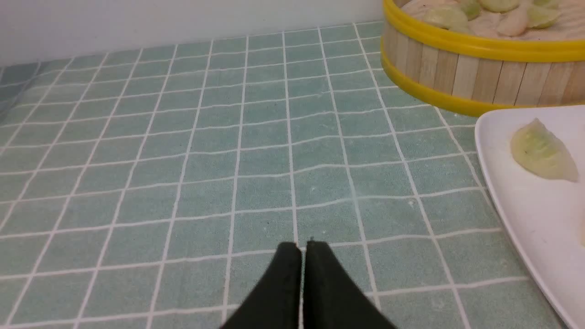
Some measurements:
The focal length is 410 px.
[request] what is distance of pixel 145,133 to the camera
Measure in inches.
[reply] 15.7 in
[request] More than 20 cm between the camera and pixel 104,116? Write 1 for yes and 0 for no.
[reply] 1
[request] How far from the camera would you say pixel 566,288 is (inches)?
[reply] 9.7 in
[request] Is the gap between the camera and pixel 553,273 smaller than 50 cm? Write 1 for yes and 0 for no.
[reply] 1
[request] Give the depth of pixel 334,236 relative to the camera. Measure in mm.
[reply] 292 mm
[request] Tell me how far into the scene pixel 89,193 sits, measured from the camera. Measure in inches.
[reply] 13.5 in
